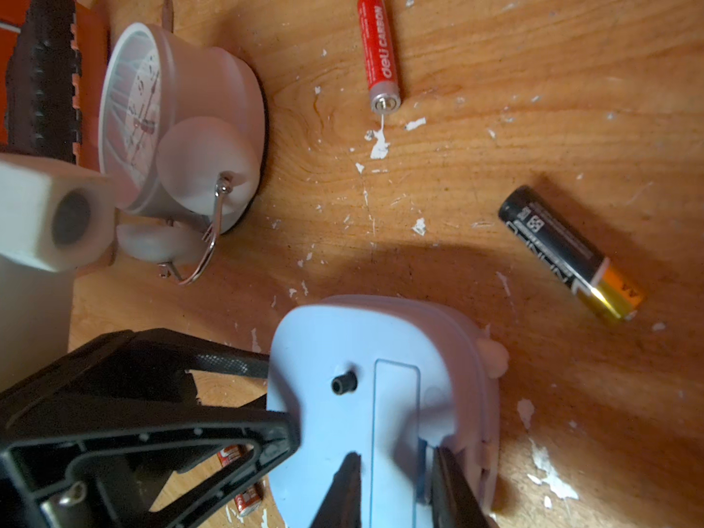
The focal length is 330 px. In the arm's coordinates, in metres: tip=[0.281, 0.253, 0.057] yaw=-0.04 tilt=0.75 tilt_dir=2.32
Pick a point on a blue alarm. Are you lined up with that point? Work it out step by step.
Blue alarm: at (397, 342)
Spot straight below the gripper: (409, 462)
Offset right in the picture: about -0.004 m
Offset up in the picture: about 0.034 m
Picture right, in the arm's axes = (cos(yaw), sin(yaw)) = (cos(-0.04), sin(-0.04)) = (0.999, -0.040)
Picture up, in the arm's axes = (-sin(yaw), cos(yaw)) = (0.040, 0.999)
Move = offset right * picture right + offset up * picture up = -0.004 * (0.999, -0.040) + 0.034 * (0.040, 0.999) = (-0.003, 0.034) m
Target = tip + move = (0.281, 0.253) + (-0.003, 0.034) = (0.278, 0.287) m
Length of the move = sqrt((-0.003)^2 + 0.034^2) = 0.034 m
Lined up (within 0.02 m)? 0.034 >= 0.02, so no
